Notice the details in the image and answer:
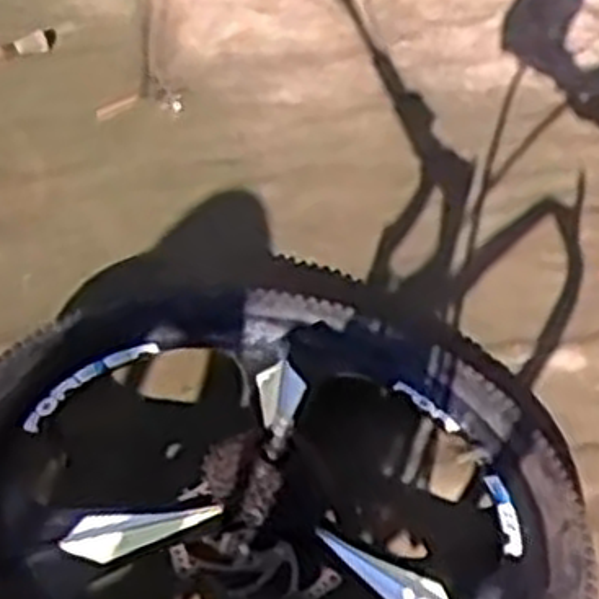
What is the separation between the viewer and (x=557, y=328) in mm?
1198

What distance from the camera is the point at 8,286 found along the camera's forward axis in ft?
4.05

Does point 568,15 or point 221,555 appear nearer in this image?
point 221,555

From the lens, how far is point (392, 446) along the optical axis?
1.01m

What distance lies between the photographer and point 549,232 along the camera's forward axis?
1292 millimetres

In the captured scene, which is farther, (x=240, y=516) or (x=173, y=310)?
(x=173, y=310)

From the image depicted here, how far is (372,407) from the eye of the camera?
1.06 meters

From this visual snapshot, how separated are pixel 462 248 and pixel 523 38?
426mm

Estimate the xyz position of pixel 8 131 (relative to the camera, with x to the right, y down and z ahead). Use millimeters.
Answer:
(-359, -208, 1406)

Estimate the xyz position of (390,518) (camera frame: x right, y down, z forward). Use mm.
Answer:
(80, 191, 1001)

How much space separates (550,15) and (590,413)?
73.2 cm

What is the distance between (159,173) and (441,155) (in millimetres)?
344

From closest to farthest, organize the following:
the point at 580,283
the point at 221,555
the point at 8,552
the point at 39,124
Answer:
the point at 8,552 < the point at 221,555 < the point at 580,283 < the point at 39,124

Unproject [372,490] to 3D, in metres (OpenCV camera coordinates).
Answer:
(0.065, 0.168, 1.007)

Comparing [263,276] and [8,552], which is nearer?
[8,552]

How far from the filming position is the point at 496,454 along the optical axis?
1.02 meters

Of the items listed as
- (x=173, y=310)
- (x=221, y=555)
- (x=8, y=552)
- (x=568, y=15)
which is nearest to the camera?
(x=8, y=552)

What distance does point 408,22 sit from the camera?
1621 millimetres

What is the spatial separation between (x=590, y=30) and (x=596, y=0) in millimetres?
84

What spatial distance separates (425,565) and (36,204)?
64.4 cm

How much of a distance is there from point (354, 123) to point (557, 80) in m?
0.28

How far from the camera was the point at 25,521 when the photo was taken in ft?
2.83

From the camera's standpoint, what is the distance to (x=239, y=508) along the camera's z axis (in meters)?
0.88
